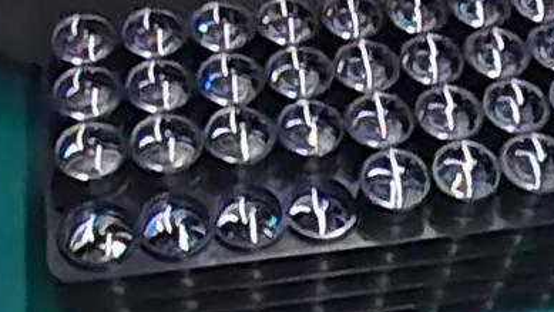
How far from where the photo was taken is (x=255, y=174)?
0.321m

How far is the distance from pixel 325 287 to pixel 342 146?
0.172 feet

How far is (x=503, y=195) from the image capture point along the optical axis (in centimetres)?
31.5

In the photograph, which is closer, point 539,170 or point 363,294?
point 539,170

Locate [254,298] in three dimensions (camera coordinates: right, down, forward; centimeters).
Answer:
(-0.8, 4.9, 33.8)

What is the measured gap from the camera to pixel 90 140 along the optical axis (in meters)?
0.320

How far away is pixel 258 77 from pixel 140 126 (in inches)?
1.70

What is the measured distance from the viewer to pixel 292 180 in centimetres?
32.3

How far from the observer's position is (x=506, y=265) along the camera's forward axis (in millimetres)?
343

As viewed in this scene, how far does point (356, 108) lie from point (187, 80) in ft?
0.189

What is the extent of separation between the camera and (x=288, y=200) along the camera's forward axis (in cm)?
32.3

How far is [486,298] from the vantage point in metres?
0.361

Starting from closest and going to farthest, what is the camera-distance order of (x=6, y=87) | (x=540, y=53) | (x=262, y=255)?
(x=262, y=255), (x=540, y=53), (x=6, y=87)

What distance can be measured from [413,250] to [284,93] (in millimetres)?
68

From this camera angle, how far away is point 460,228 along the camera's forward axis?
1.049 ft

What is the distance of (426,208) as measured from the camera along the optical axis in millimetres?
315

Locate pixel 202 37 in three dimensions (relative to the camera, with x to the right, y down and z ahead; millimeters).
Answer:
(-25, -41, 345)

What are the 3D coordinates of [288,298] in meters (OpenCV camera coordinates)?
(0.004, 0.049, 0.341)

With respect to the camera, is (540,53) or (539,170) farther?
(540,53)

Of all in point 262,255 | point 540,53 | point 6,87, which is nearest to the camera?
point 262,255

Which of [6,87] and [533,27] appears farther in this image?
[6,87]

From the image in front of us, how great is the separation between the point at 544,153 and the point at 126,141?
0.136 m

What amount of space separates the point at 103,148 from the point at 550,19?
0.164m
